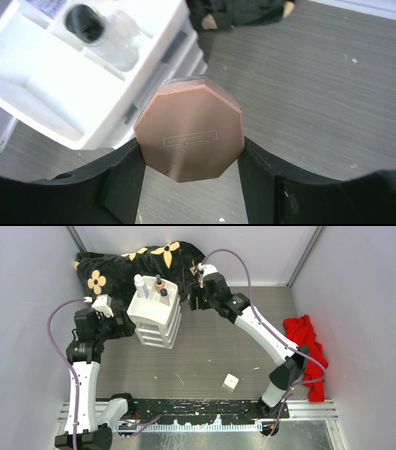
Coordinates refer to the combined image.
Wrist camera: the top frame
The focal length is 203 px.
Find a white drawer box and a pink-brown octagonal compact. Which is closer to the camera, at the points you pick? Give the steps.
White drawer box: pixel (70, 93), depth ≈ 27.7 cm
Pink-brown octagonal compact: pixel (189, 133), depth ≈ 11.5 cm
Depths: 11.5 < 27.7
Closer: pink-brown octagonal compact
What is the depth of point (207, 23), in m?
0.414
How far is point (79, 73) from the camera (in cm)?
27.9
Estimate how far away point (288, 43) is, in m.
0.436
